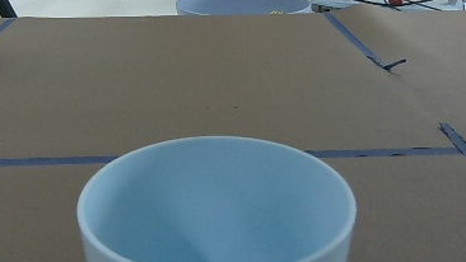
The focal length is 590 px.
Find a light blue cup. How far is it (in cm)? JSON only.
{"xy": [218, 243], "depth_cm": 20.5}
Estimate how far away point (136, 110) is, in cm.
45.8
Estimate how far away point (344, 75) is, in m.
0.529
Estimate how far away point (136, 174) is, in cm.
19.5
